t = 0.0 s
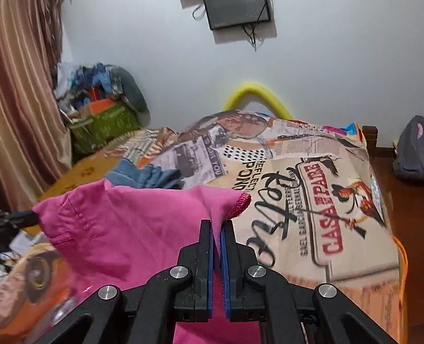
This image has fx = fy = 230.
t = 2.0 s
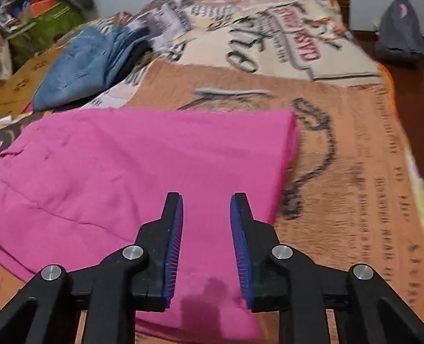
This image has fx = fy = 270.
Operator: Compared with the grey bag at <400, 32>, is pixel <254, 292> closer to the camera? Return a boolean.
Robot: true
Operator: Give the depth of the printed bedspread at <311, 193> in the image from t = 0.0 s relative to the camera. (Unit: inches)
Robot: The printed bedspread at <311, 193> in the image from t = 0.0 s has a depth from the camera of 16.6 in.
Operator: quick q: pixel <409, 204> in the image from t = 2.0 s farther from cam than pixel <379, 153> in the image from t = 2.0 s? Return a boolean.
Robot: false
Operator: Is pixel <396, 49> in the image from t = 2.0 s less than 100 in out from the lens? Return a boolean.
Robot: true
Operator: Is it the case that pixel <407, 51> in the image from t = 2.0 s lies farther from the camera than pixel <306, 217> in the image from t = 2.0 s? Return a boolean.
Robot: true
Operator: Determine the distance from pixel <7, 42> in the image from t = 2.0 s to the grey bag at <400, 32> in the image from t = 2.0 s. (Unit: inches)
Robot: The direct distance between pixel <7, 42> in the image from t = 2.0 s and the grey bag at <400, 32> in the image from t = 2.0 s works out to 101.2 in.
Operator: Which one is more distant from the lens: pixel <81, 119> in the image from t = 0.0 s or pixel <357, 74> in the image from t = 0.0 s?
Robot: Of pixel <81, 119> in the image from t = 0.0 s and pixel <357, 74> in the image from t = 0.0 s, the one with the larger depth is pixel <81, 119> in the image from t = 0.0 s.
